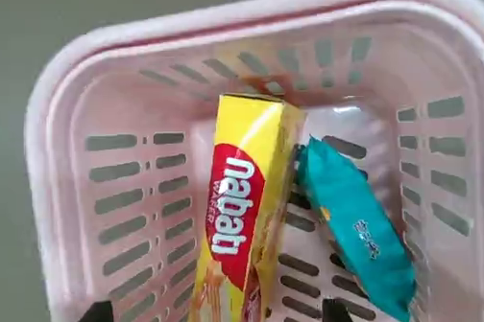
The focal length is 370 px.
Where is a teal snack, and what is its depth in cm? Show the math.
Location: (339, 192)
Edges: (310, 141), (409, 318)
Span in the image = √((409 − 310)² + (318 − 141)²) = 203 px
Real span ≈ 13.5 cm
Distance from the camera = focal length × real span / span in the image = 370 × 13.5 / 203 = 24.6 cm
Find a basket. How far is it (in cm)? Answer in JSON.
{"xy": [407, 72], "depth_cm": 18.2}
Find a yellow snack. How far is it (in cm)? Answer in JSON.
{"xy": [257, 126], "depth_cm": 20.1}
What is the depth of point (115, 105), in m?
0.199
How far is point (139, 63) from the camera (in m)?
0.164
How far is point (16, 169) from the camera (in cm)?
35.1
